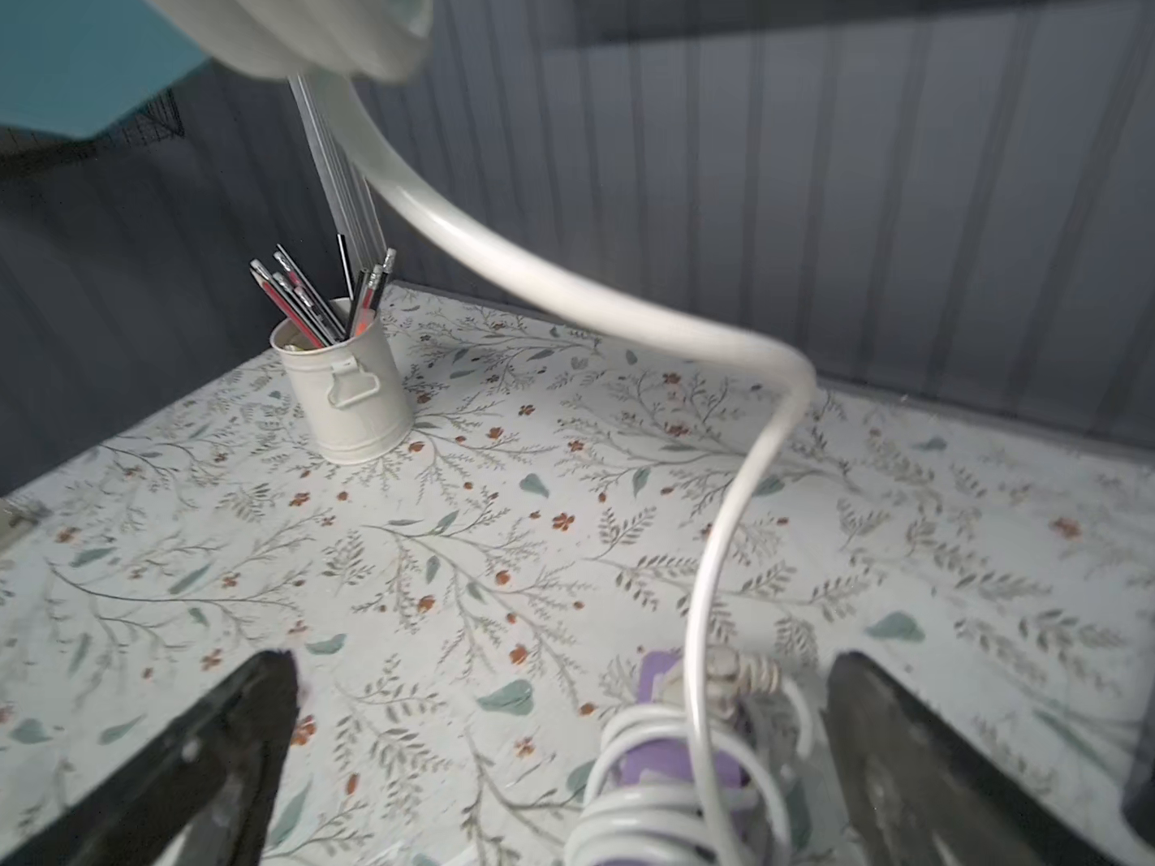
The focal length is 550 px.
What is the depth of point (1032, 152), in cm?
37.0
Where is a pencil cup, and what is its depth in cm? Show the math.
Pixel: (342, 378)
Edges: (299, 403), (394, 360)
Size in pixels = √((394 - 299)² + (403 - 360)²) = 104 px
Real size ≈ 8.5 cm
Depth = focal length · real size / size in pixels = 550 · 8.5 / 104 = 45.0 cm
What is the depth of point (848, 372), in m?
0.523
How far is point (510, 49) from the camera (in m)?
0.573
